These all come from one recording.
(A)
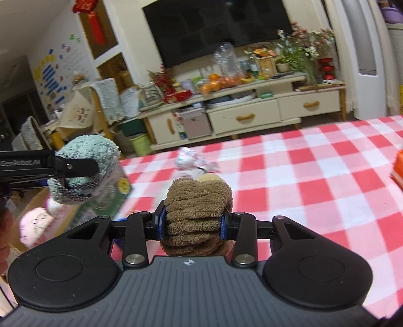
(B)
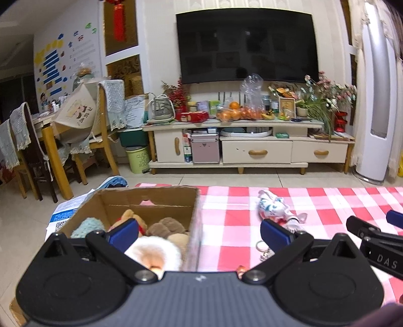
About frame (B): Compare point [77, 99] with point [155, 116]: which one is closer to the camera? Point [77, 99] is closer.
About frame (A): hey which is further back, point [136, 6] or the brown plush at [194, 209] Point [136, 6] is further away.
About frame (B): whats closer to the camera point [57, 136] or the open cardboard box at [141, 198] The open cardboard box at [141, 198], it seems.
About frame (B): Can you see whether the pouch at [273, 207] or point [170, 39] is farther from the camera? That would be point [170, 39].
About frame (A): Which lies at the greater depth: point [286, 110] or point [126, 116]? Point [126, 116], it's more distant.
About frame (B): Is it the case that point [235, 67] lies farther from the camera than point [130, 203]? yes
